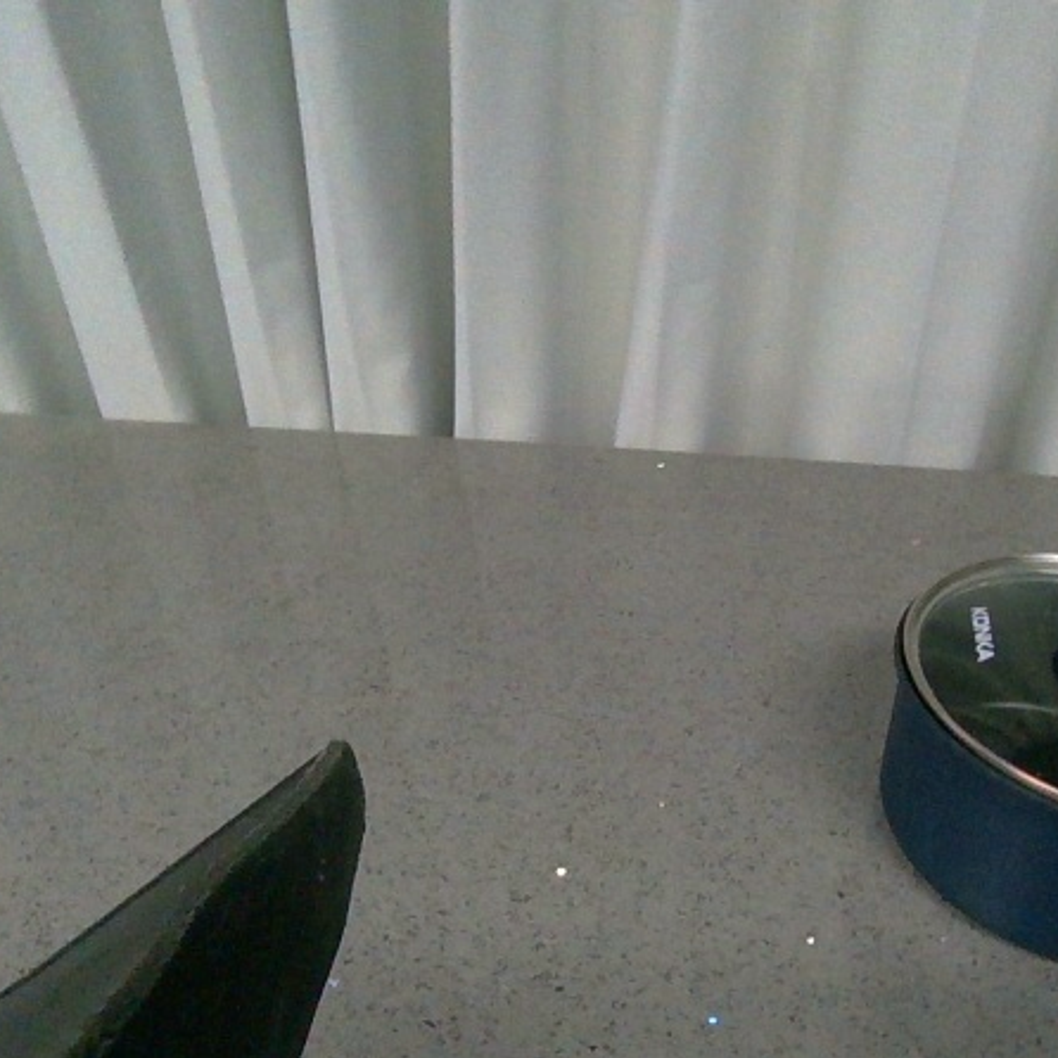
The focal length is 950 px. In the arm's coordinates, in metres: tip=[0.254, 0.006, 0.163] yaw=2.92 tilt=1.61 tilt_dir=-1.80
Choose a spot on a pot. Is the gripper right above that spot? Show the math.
Pot: pixel (1004, 819)
Spot straight below the gripper: below the image
Gap right in the image: about 0.125 m
Gap up in the image: about 0.177 m
Image right, in the arm's axes = (cos(yaw), sin(yaw)) = (cos(2.92), sin(2.92)) = (-0.976, 0.220)
Image up, in the arm's axes = (-sin(yaw), cos(yaw)) = (-0.220, -0.976)
Move = gap right * image right + gap up * image up = 0.125 * (-0.976, 0.220) + 0.177 * (-0.220, -0.976) = (-0.161, -0.145) m
Goal = tip + move = (0.254, 0.006) + (-0.161, -0.145) = (0.093, -0.139) m
Length of the move = sqrt((-0.161)^2 + (-0.145)^2) = 0.217 m
Lined up (within 0.02 m)? 0.217 >= 0.02, so no
